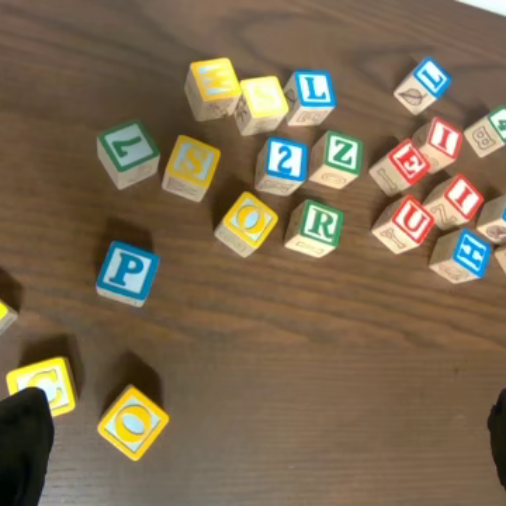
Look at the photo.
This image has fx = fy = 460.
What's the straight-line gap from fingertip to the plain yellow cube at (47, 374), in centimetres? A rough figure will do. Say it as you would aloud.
Twenty centimetres.
